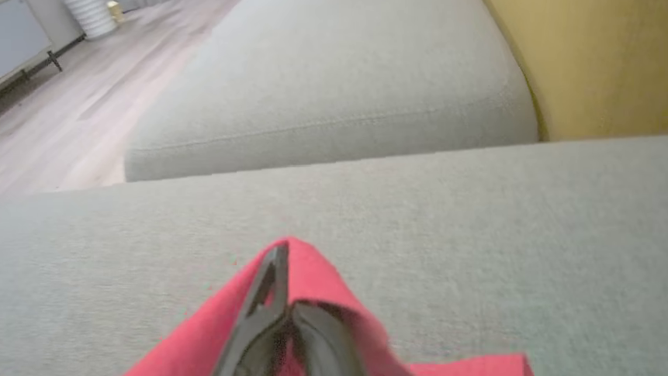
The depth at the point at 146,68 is 2041 mm.
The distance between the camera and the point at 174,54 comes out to 2097 mm.
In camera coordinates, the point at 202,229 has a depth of 281 mm.
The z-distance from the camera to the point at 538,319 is 181 mm.
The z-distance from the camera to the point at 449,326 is 184 mm.
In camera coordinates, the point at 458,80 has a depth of 466 mm.
